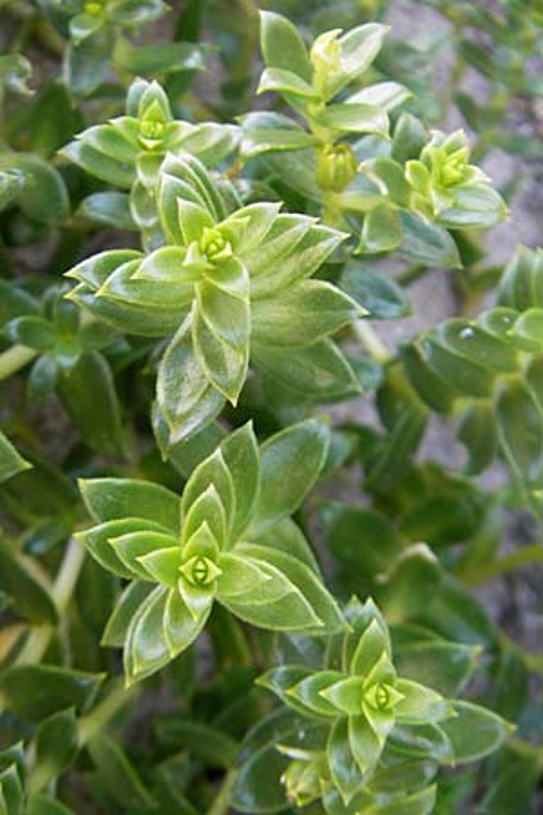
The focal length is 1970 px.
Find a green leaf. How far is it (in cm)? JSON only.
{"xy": [185, 388], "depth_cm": 26.2}
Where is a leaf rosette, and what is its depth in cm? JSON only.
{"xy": [225, 296], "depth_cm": 25.8}
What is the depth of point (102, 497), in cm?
26.4
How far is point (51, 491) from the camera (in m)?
0.31
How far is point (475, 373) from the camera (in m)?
0.31
